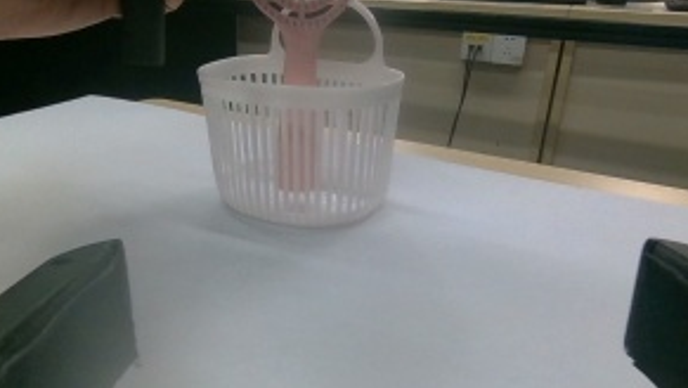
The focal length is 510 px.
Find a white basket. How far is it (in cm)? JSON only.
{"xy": [301, 138], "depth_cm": 30.8}
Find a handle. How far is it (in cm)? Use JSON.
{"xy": [143, 3], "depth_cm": 28.2}
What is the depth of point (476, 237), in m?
0.332
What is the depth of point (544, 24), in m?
1.315
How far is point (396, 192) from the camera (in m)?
0.395
